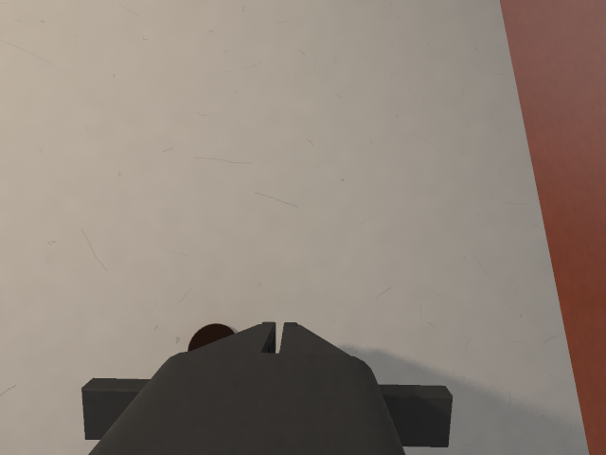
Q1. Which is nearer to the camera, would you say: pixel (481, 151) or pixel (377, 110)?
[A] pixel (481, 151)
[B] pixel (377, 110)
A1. [B] pixel (377, 110)

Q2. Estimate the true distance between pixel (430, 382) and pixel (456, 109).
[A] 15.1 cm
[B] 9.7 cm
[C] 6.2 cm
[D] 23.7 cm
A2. [D] 23.7 cm

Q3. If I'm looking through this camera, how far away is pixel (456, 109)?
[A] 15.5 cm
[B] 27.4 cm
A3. [B] 27.4 cm

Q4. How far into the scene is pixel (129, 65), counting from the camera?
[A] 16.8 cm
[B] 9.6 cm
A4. [A] 16.8 cm

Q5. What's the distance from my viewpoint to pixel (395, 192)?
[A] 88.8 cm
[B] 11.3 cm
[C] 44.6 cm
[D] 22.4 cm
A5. [D] 22.4 cm

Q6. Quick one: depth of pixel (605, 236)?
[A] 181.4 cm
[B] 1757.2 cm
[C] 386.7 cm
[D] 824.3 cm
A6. [A] 181.4 cm

